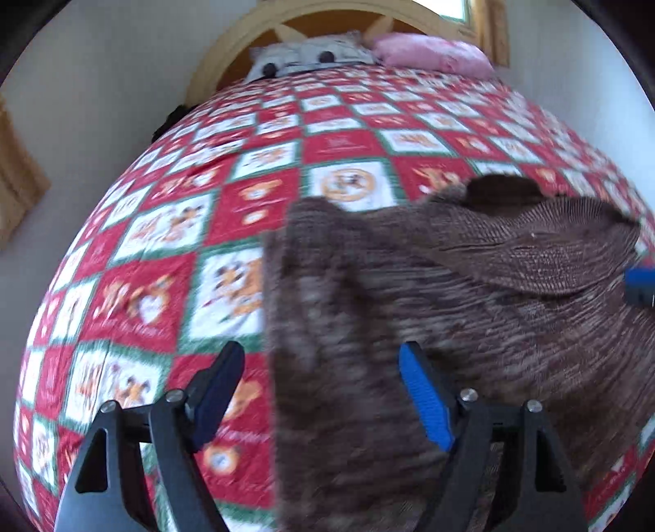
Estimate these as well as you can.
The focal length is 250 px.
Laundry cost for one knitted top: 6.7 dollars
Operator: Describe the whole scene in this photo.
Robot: A bed with a printed cover and two pillows stands against a rounded wooden headboard. A knitted garment is spread on top of the bed, and the dark jaws of grippers reach in from the bottom of the view. Pale walls and parts of some curtains are visible around the bed.
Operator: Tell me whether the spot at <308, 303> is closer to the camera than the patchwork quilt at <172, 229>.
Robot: Yes.
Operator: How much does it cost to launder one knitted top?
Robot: 6.7 dollars
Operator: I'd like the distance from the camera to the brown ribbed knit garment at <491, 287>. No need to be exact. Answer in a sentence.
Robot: That's 5 inches.
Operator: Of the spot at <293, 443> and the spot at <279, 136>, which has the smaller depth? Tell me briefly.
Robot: The spot at <293, 443>, by the look of it.
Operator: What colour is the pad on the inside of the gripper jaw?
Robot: The pad is bright blue.
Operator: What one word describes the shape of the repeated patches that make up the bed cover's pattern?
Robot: Squares
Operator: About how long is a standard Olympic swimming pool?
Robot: 50 metres
